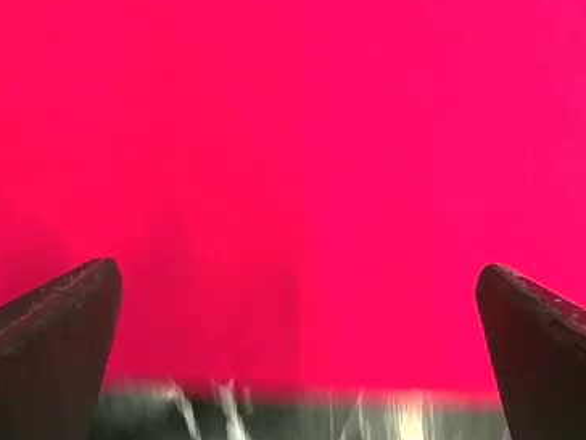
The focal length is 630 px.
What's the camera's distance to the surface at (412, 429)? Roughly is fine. Close to 0.23 m.
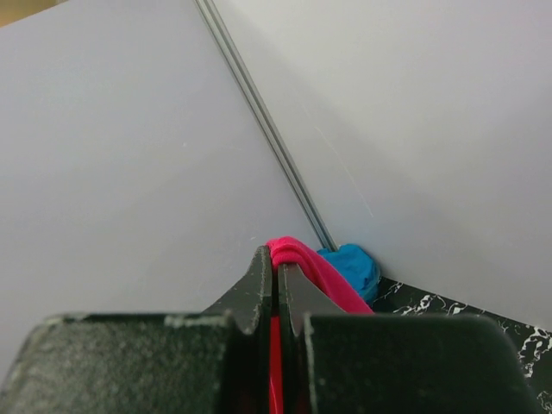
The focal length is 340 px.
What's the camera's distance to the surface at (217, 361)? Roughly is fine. Close to 0.03 m.
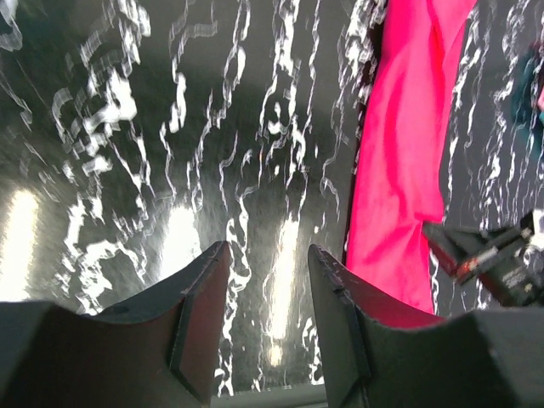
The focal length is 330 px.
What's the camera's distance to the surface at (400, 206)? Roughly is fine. Close to 0.46 m.
